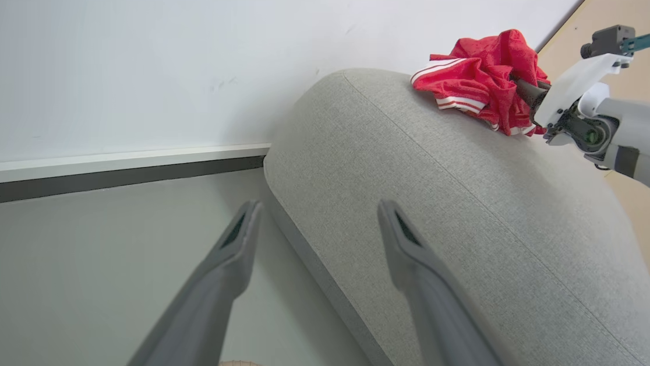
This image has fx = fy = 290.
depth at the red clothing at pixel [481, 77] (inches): 15.8
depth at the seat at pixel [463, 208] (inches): 12.3
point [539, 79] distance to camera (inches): 15.5
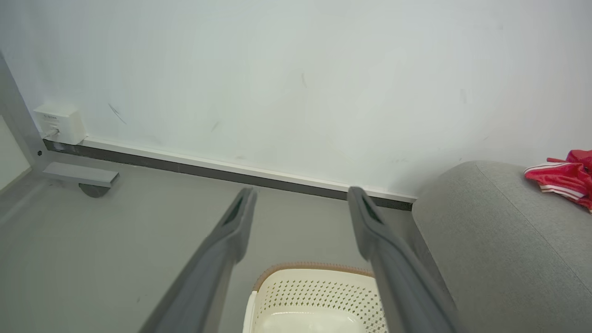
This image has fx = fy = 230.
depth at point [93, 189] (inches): 22.8
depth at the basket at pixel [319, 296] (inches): 19.1
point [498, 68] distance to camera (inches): 21.4
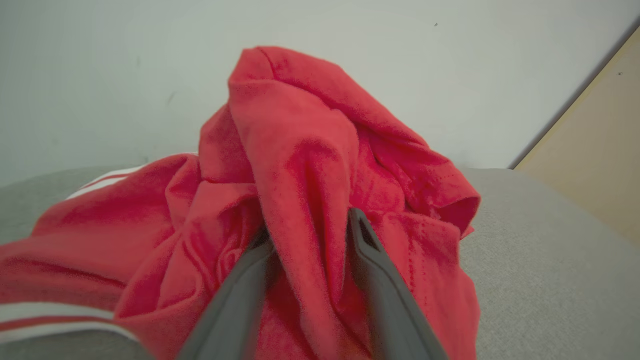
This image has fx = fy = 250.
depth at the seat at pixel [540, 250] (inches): 8.8
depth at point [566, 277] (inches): 7.9
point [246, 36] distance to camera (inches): 10.8
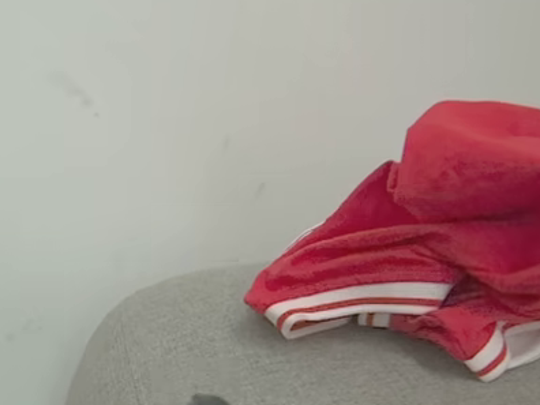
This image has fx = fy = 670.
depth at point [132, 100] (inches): 22.0
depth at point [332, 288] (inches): 13.8
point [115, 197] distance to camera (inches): 22.8
